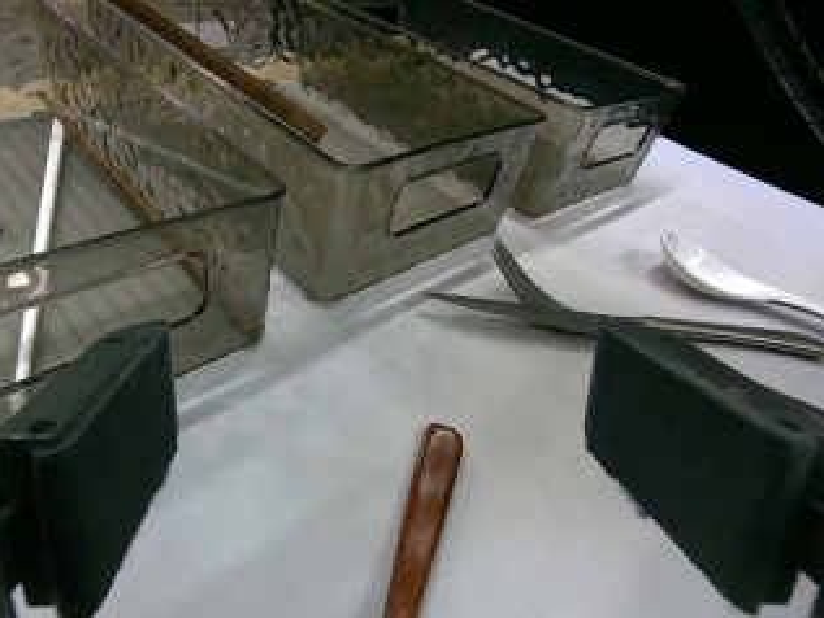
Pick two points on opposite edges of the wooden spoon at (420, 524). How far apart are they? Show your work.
True size ≈ 1.4 cm
Edges: (401, 520), (441, 530)
Apparent size = √((441 − 401)² + (530 − 520)²) = 41 px
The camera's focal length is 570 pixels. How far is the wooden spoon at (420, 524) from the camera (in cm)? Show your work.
Depth = focal length × true size ÷ apparent size = 570 × 1.4 ÷ 41 = 19.5 cm
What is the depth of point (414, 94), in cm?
38.0
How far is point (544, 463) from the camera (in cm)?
22.7
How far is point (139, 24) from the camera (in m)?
0.315
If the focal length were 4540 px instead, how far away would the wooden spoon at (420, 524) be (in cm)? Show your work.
Depth = focal length × true size ÷ apparent size = 4540 × 1.4 ÷ 41 = 155.0 cm
